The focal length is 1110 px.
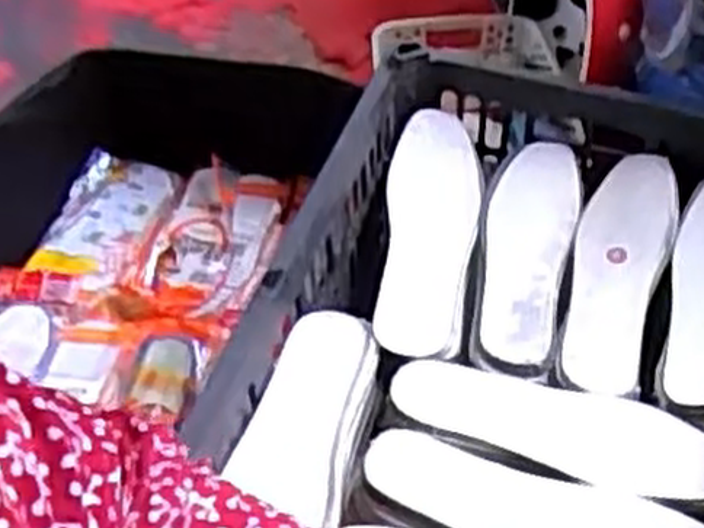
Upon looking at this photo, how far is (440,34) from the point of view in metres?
1.25

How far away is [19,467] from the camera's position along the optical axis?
29.3cm

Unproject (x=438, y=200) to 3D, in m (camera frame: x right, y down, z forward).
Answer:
(0.067, -0.049, 0.853)

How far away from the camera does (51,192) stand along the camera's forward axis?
1.11m

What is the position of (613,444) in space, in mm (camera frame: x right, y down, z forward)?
(170, 118, 710)

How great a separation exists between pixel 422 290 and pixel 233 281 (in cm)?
28.8

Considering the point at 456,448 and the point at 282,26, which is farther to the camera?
the point at 282,26

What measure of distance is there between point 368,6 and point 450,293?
0.62m

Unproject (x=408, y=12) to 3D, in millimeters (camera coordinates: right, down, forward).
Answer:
(64, -284, 1261)

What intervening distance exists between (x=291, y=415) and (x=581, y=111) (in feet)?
1.13

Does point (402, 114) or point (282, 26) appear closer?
point (402, 114)

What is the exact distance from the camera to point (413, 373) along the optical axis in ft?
2.48

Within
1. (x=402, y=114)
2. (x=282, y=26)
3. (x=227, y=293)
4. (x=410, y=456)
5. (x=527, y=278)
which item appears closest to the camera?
(x=410, y=456)

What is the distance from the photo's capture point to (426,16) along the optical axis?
48.82 inches

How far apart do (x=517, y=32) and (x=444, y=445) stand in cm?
65.5

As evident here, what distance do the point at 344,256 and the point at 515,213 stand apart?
136mm

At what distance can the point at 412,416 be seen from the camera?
731 millimetres

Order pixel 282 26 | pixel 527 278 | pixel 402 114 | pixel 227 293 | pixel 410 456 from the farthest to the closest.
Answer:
pixel 282 26 > pixel 227 293 > pixel 402 114 > pixel 527 278 > pixel 410 456

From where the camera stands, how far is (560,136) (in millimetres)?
891

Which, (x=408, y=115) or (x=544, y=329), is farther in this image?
(x=408, y=115)

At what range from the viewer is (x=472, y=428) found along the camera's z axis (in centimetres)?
72.5

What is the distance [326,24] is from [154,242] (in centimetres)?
43.7

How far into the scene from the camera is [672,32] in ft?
3.27
